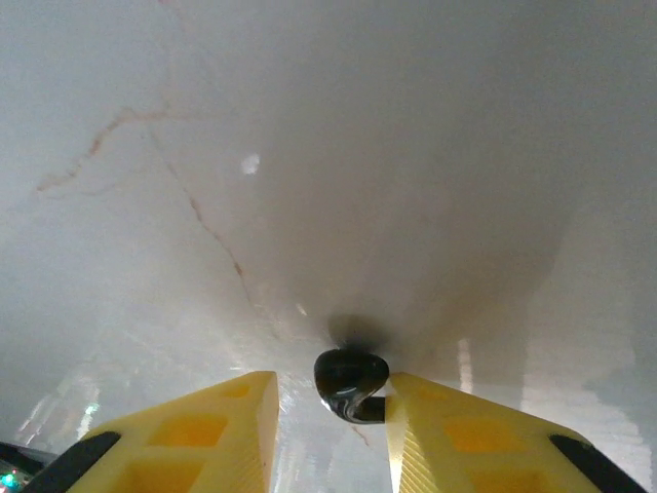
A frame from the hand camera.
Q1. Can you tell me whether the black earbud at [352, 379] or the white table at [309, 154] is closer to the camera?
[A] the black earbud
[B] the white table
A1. B

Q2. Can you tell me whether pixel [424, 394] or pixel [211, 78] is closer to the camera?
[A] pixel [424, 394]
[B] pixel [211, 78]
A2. B

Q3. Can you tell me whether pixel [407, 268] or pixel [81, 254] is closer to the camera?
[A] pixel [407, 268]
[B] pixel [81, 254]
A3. A

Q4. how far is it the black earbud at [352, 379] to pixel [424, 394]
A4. 1.5 cm

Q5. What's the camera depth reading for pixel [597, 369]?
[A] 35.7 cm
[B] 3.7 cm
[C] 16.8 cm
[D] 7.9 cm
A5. D

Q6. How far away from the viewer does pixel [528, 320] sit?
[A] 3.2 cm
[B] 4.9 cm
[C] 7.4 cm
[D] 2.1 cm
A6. C

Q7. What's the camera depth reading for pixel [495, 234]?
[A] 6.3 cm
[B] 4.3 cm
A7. A

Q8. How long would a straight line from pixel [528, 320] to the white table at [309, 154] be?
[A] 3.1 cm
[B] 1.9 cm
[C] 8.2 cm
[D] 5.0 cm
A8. D

